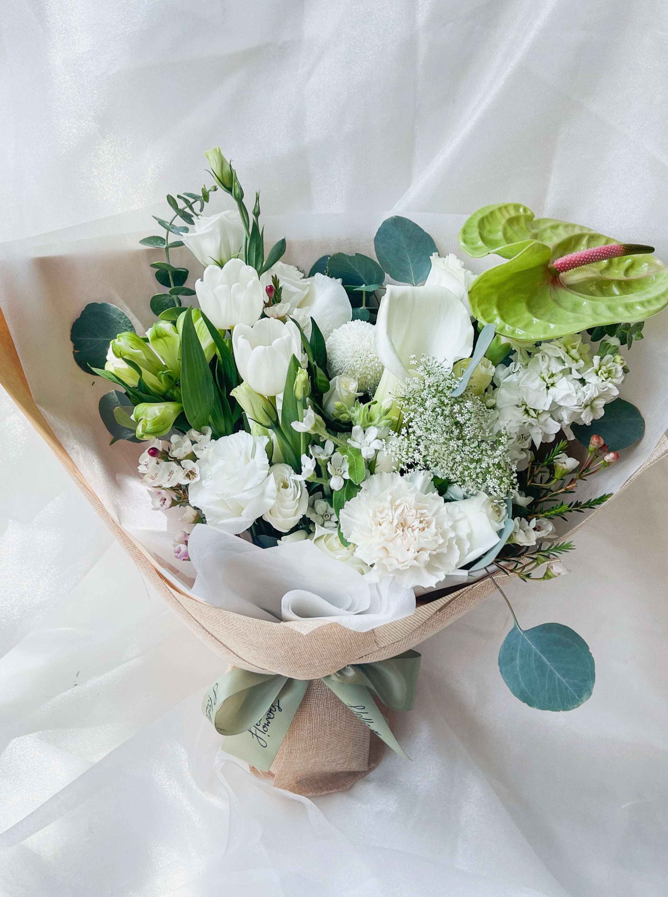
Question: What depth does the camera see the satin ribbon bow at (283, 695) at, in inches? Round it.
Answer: 28

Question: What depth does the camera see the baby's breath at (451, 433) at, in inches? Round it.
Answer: 21

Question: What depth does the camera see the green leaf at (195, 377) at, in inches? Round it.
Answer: 21

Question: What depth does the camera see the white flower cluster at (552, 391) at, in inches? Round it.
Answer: 21

